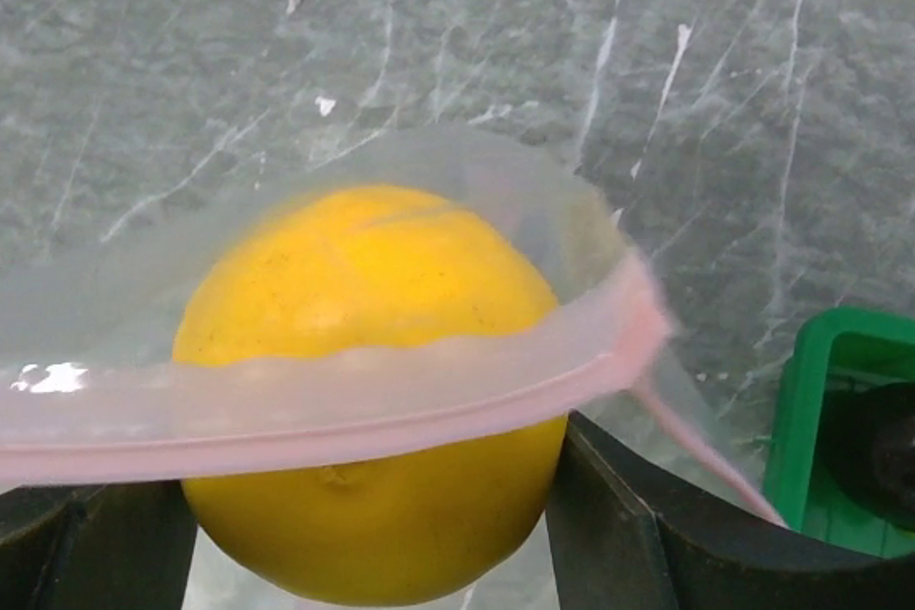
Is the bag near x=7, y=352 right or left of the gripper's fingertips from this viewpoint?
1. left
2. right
1. left

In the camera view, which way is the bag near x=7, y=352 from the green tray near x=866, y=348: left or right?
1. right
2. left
2. left

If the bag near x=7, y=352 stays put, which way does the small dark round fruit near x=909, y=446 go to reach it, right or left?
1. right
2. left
2. left

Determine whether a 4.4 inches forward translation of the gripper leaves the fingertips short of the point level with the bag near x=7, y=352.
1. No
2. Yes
2. Yes

